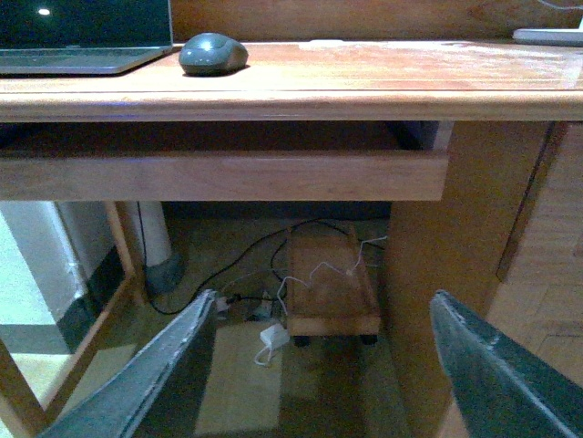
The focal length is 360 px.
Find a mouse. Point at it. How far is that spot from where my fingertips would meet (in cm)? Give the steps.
Where the fingertips would meet: pixel (320, 305), depth ≈ 10.0 cm
Mouse: pixel (214, 54), depth ≈ 37.8 cm
Ahead = object depth - fingertip depth = 37.8 - 10.0 = 27.8 cm
Right of the fingertips ≈ -8.9 cm
Down from the fingertips ≈ -20.0 cm
Total distance = sqrt(ahead^2 + right^2 + down^2) = sqrt(27.8^2 + (-8.9)^2 + (-20.0)^2) = 35.4 cm
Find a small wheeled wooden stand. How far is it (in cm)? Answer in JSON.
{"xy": [332, 284], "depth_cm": 109.3}
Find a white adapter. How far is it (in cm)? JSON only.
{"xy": [271, 337], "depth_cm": 99.6}
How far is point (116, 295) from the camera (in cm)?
105.9
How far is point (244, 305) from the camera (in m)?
1.114
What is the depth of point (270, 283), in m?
1.202
